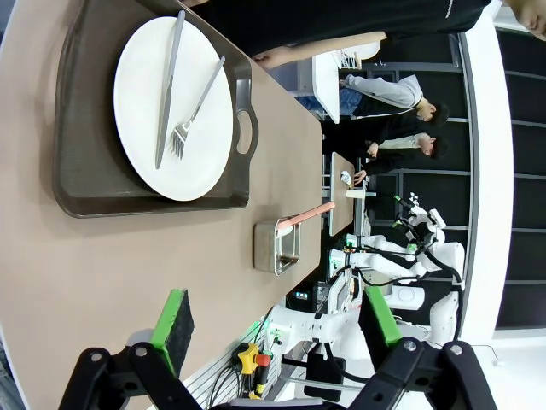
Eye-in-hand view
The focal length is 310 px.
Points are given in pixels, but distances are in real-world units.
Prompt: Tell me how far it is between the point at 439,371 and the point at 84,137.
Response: 34 centimetres

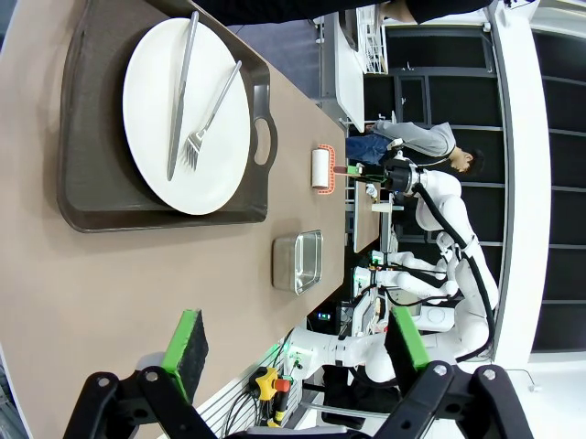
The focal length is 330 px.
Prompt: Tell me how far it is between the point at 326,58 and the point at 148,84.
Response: 108 centimetres

